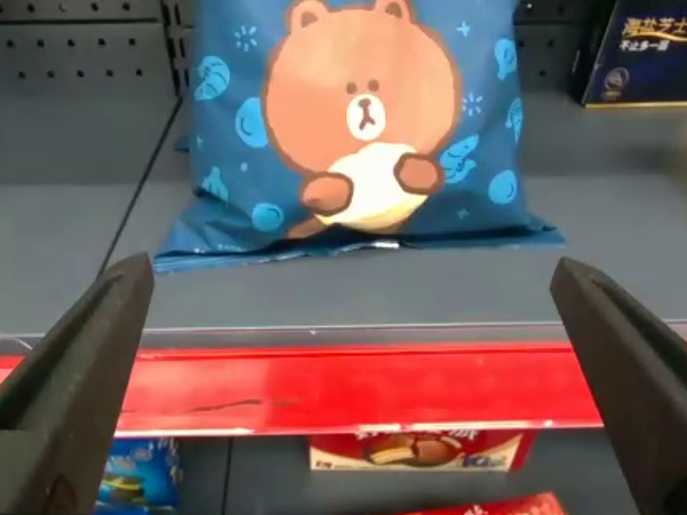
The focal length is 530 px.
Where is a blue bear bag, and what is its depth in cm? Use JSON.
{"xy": [358, 119], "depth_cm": 24.2}
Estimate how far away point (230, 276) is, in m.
0.272
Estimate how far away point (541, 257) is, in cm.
28.4
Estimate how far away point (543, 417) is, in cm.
25.1
